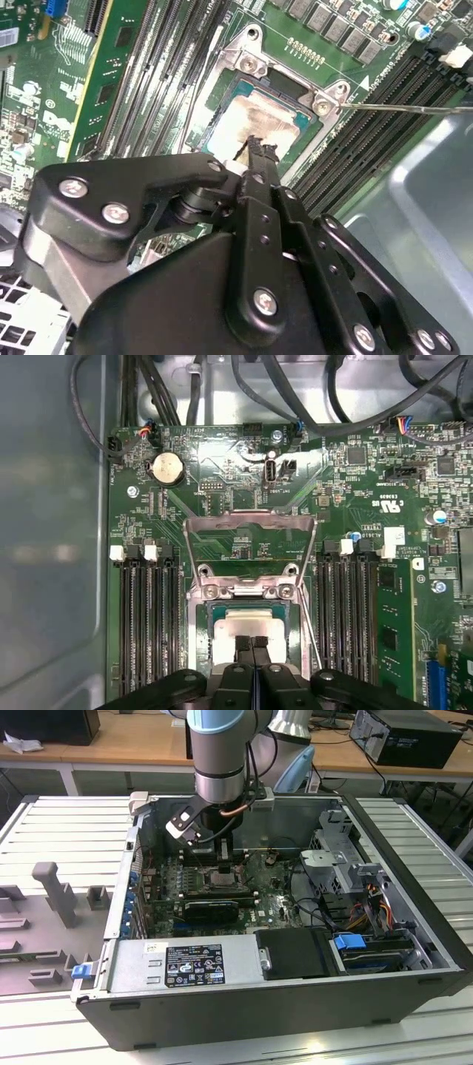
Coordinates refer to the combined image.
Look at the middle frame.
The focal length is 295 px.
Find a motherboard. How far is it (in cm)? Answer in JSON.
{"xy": [355, 503], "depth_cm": 18.9}
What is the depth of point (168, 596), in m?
0.18
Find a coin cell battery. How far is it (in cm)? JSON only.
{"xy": [168, 468], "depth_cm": 18.6}
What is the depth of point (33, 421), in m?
0.13
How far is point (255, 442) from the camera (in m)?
0.19
